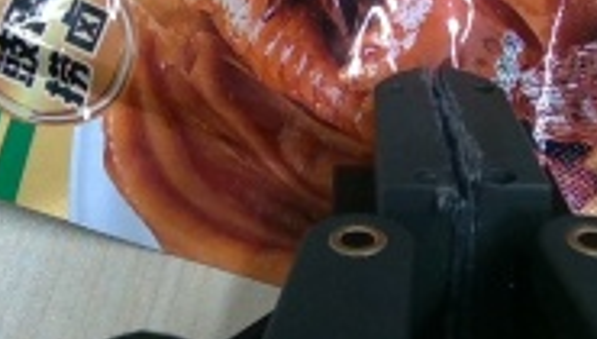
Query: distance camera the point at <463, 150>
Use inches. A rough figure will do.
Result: About 3 in.
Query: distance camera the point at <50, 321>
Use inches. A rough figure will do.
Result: About 4 in.
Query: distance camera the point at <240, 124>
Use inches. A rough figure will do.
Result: About 4 in.
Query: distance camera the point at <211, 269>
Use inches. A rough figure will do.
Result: About 4 in.
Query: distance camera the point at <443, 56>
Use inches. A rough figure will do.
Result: About 4 in.
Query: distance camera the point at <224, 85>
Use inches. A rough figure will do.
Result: About 4 in.
